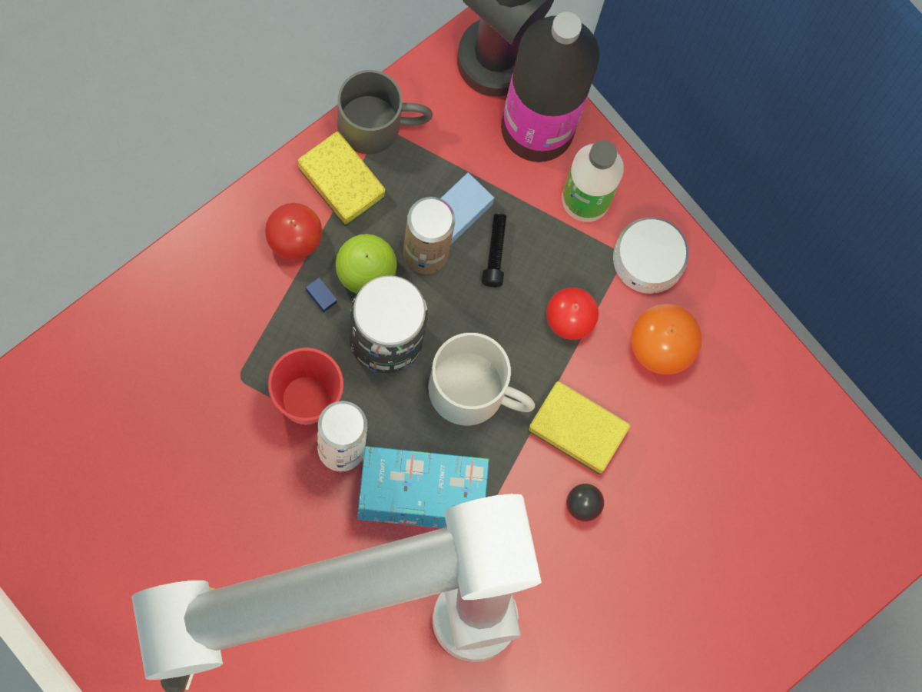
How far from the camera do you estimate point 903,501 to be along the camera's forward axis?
2.517m

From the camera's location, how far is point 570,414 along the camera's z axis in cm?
249.0

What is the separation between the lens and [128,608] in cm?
243.0

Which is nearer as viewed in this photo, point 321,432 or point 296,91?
point 321,432

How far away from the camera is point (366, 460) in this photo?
2417mm

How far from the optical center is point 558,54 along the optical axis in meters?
2.328

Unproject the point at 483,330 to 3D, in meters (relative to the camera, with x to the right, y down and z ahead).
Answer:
(0.026, -0.018, 2.535)

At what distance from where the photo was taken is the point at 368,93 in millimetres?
2583

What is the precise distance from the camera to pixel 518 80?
7.906 feet

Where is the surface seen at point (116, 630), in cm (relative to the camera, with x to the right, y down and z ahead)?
(-38.1, 31.4, 242.3)

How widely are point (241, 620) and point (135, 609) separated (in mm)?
111

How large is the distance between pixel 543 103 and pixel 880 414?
1.085 metres

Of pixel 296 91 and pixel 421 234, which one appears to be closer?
pixel 421 234

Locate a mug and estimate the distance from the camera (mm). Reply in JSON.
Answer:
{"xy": [374, 111], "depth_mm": 2588}

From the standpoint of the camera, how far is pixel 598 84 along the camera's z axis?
3353mm

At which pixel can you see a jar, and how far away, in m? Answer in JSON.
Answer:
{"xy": [387, 324], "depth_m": 2.400}

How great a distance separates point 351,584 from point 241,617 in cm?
11.2

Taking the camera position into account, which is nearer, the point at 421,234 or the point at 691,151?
the point at 421,234

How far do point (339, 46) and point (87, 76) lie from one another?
38.5 centimetres
